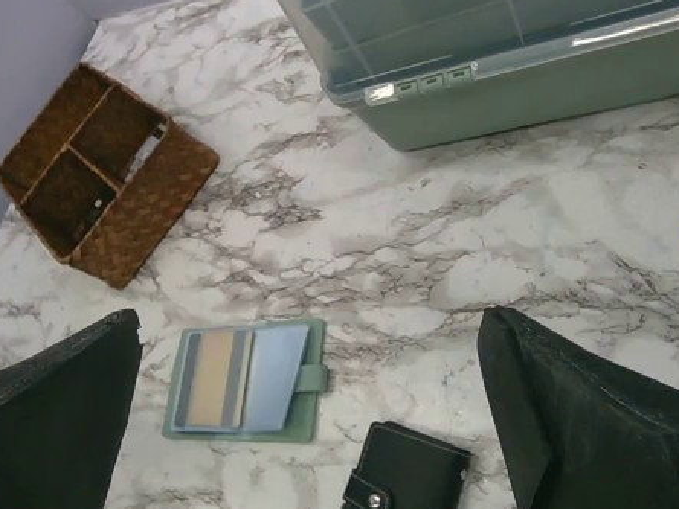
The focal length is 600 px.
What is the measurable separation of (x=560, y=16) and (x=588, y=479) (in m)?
0.361

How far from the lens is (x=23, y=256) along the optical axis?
79.0 centimetres

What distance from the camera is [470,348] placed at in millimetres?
454

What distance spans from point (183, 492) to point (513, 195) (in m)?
0.380

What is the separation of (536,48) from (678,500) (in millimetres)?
386

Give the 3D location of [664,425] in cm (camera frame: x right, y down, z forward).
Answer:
(4.1, 2.2, 7.5)

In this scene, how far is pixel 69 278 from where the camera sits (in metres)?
0.724

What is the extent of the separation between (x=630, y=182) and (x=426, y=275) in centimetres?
17.0

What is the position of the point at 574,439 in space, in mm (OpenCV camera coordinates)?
(39, 30, 98)

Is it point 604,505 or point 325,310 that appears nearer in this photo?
point 604,505

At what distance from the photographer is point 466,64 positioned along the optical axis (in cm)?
42.0

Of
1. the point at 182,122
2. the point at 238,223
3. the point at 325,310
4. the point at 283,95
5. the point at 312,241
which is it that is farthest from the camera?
the point at 182,122

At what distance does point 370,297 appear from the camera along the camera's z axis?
1.681 ft

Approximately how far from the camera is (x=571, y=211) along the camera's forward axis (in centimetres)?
45.9

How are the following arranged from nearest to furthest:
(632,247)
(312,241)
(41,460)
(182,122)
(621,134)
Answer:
(41,460), (632,247), (621,134), (312,241), (182,122)

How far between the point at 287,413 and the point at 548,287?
23.0cm

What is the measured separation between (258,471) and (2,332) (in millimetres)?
441

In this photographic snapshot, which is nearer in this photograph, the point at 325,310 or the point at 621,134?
the point at 621,134

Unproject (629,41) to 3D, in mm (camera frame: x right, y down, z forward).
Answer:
(186, -136, 378)

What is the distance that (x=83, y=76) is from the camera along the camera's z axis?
77.0 centimetres

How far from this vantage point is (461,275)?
0.481 m

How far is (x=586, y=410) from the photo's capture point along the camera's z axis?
0.304 feet

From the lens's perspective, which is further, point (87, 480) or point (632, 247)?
point (632, 247)
